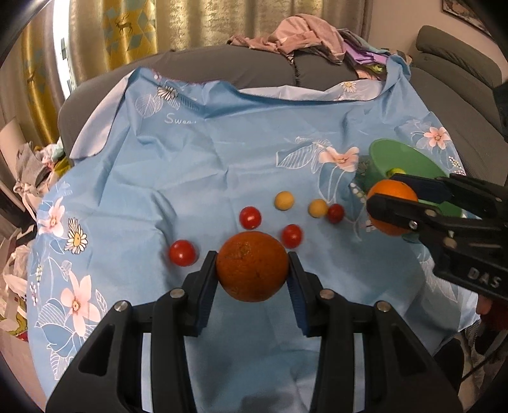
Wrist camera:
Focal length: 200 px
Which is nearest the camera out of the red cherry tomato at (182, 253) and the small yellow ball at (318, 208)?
the red cherry tomato
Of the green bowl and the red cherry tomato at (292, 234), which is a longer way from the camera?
the green bowl
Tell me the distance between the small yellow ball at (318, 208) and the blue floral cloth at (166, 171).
246 mm
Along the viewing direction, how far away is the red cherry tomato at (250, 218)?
239 mm
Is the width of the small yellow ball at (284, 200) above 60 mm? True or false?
false
